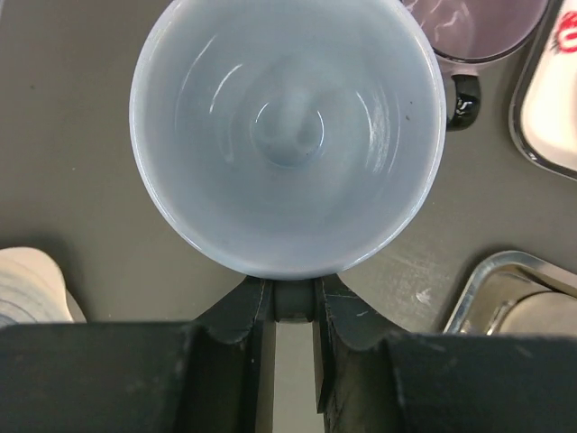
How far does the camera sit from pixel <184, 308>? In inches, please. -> 12.0 inches.
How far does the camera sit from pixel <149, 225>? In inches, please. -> 11.7 inches.
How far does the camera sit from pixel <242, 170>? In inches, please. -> 5.4 inches.
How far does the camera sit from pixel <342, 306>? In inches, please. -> 3.5 inches.
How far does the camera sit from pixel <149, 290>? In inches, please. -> 11.9 inches.
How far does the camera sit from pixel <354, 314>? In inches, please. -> 3.3 inches.
